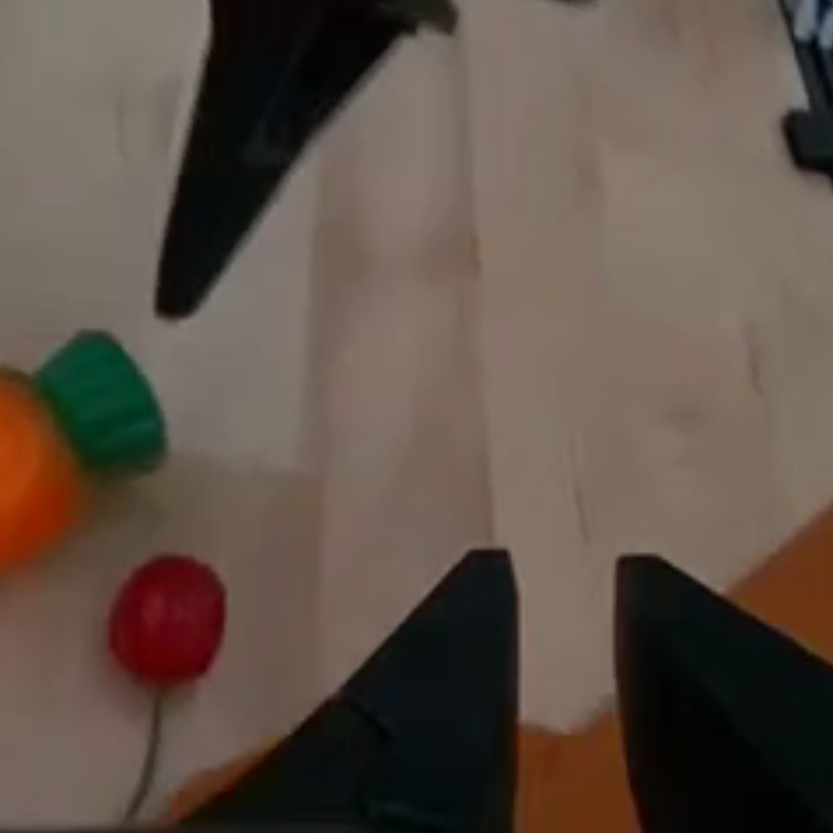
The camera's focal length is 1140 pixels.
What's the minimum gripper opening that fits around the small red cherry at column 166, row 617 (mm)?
23 millimeters
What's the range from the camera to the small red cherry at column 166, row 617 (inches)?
9.2 inches
